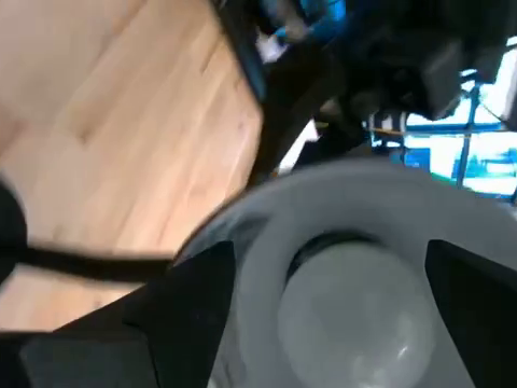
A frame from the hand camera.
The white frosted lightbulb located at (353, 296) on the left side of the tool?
no
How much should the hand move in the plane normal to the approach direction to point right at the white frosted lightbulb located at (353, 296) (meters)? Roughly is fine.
0.01 m to the right, 0.03 m down
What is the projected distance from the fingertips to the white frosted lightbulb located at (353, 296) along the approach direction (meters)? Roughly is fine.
0.02 m
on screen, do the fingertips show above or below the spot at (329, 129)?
below
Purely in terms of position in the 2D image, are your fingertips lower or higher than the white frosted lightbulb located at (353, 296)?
higher
